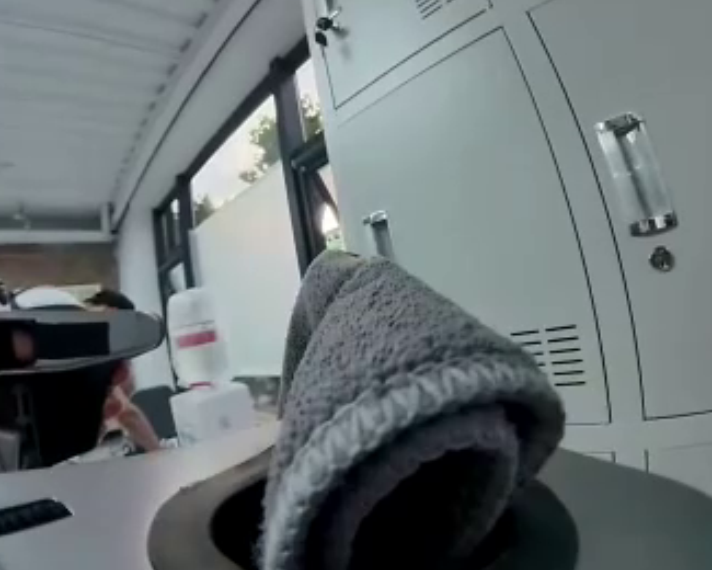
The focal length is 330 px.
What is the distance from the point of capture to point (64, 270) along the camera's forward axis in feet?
10.621

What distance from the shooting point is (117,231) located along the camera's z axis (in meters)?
3.602

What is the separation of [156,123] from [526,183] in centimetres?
278.0

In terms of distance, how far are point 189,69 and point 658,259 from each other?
2383 mm

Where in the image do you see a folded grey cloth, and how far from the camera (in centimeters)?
(388, 406), 5.5 centimeters

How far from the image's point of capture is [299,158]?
1579 millimetres

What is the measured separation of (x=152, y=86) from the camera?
6.481 feet

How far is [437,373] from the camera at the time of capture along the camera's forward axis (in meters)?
0.056

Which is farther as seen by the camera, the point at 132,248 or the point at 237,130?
the point at 132,248

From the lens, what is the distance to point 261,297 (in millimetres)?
2058

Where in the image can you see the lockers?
(706, 200)

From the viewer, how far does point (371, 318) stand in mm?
73

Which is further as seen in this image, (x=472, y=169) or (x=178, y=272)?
(x=178, y=272)

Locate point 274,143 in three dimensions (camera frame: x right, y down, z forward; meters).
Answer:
(-0.505, -0.864, 1.899)

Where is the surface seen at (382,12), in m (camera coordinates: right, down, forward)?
(0.035, -0.383, 0.377)

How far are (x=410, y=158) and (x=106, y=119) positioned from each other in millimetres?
2982

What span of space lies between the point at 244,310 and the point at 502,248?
2.132 meters

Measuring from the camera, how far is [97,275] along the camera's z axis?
11.420 ft

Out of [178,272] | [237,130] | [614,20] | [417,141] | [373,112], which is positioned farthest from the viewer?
[178,272]
